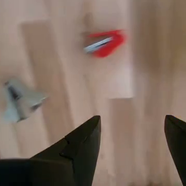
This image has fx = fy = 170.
three-part gripper move to the red stapler at x=104, y=42 = 2.8 centimeters left / 4.3 centimeters up / 11.4 centimeters forward.
